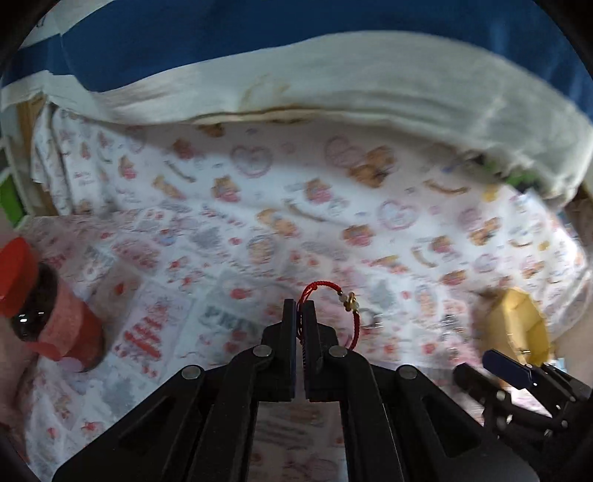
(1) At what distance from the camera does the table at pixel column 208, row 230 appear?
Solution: ~212 mm
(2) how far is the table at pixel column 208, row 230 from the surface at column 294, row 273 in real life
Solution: ~95 mm
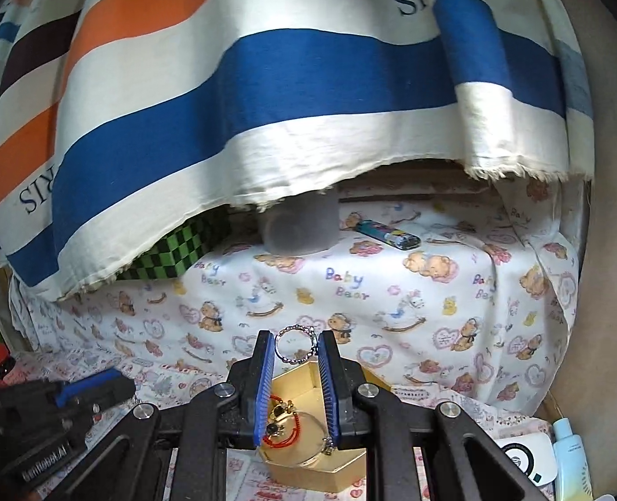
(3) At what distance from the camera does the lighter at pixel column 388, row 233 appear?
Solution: ~237 mm
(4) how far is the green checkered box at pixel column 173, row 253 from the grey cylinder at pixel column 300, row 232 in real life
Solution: ~117 mm
